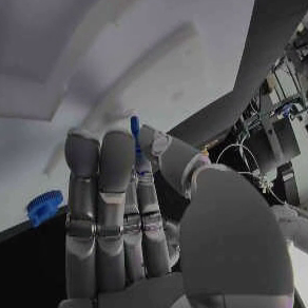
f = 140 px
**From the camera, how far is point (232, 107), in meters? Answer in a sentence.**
Point (232, 107) lies at roughly 0.315 meters from the camera.

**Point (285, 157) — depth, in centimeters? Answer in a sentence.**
Measured from the camera, point (285, 157) is 91.2 centimeters away.

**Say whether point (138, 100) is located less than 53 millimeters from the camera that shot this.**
No.

